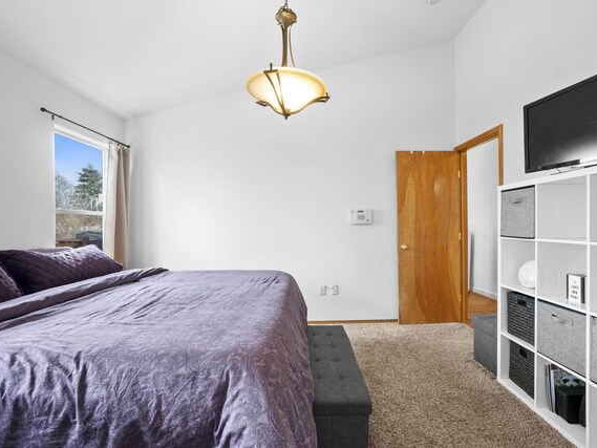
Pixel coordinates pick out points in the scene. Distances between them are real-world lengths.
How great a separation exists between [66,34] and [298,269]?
2.98 metres

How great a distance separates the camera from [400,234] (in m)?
3.61

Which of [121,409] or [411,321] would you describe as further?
[411,321]

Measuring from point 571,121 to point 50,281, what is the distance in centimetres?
338

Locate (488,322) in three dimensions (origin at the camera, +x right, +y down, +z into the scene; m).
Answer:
(1.54, 0.80, 2.45)

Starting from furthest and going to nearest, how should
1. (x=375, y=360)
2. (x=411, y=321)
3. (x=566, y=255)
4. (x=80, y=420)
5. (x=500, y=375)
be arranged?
1. (x=411, y=321)
2. (x=375, y=360)
3. (x=500, y=375)
4. (x=566, y=255)
5. (x=80, y=420)

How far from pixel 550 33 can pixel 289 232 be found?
9.64 feet

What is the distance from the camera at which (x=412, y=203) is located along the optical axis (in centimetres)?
360

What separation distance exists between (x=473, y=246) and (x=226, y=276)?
159 inches

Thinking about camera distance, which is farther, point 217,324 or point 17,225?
point 17,225

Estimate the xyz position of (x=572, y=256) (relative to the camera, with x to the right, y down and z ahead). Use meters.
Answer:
(1.70, 0.20, 1.86)

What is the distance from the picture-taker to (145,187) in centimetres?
397

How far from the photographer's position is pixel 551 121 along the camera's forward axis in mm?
1886

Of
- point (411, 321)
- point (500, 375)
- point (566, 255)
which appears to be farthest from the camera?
point (411, 321)

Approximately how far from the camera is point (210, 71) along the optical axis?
334 cm

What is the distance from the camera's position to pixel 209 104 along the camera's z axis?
389 cm

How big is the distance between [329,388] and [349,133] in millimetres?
2975

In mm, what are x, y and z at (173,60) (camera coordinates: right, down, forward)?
(-1197, -1576, 3011)

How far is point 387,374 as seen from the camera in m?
2.38

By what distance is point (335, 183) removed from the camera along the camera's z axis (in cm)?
374

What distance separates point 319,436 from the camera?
140cm

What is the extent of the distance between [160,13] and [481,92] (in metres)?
3.03
